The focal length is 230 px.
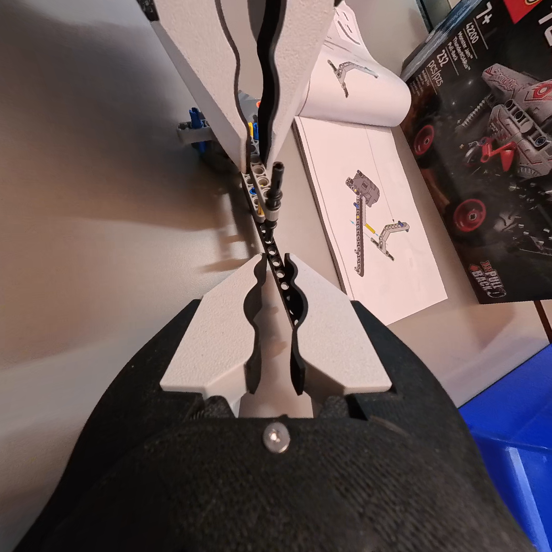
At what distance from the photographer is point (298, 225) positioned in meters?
0.189

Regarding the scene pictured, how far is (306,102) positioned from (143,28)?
0.129 meters

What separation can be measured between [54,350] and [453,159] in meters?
0.358

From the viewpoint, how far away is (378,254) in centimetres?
21.5

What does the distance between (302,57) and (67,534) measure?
5.65 inches

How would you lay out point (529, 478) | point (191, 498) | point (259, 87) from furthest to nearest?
point (529, 478) → point (259, 87) → point (191, 498)

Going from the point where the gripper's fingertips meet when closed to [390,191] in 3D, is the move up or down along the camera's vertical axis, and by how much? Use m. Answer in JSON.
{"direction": "up", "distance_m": 0.074}

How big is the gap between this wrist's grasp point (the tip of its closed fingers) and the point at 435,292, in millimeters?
185

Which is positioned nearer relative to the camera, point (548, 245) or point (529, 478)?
point (548, 245)

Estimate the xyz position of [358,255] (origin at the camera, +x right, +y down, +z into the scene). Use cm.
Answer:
(7.3, -1.8, 20.5)

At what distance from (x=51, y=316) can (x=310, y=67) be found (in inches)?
6.56

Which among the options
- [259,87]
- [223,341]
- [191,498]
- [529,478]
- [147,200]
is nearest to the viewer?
[191,498]

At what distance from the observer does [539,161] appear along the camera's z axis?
19.3 centimetres

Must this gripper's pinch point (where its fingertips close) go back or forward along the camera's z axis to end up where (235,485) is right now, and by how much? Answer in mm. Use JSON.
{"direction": "back", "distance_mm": 110}

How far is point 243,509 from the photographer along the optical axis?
40mm

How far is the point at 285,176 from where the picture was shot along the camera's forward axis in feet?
0.631

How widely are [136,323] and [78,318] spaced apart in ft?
0.088

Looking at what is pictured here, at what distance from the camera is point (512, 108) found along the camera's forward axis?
0.197m

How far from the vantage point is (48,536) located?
40 mm

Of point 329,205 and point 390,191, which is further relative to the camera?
point 390,191

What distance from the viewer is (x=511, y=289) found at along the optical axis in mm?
237

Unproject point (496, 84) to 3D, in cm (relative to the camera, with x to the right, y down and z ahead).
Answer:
(19.0, -16.5, 20.0)

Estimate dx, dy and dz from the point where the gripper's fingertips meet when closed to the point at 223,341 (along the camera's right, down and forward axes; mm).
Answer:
(-17, 36, -77)

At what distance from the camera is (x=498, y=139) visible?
209mm

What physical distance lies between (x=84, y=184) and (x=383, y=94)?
0.258 meters

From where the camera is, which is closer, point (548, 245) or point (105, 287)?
point (105, 287)

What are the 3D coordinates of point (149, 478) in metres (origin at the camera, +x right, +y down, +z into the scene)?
(-0.024, 0.038, 0.044)
